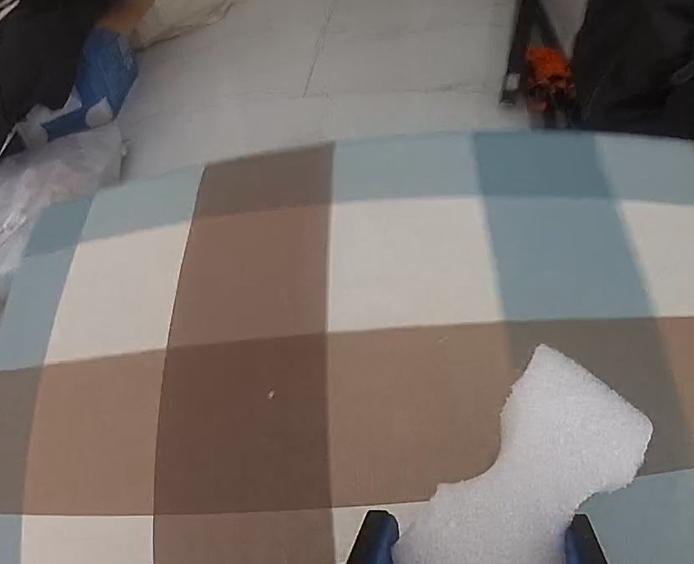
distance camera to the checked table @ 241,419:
6.8 inches
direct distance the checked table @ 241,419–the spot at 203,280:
2.5 inches
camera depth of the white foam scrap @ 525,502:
4.6 inches
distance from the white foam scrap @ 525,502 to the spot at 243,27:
57.3 inches
